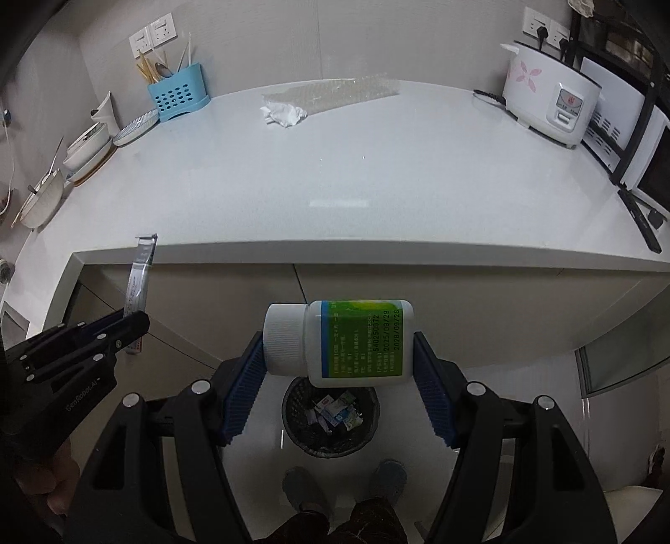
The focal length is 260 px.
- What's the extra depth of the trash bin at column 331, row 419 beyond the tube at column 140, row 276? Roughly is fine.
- The trash bin at column 331, row 419 is farther by 673 mm.
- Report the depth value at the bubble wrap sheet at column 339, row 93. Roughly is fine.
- I'd estimate 445 mm.
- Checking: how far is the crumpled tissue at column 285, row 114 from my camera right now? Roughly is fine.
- It's roughly 367 mm from the lens.
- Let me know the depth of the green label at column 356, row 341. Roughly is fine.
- Around 102 mm.
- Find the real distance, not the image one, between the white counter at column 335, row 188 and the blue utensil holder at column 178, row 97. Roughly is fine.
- Approximately 596 mm.
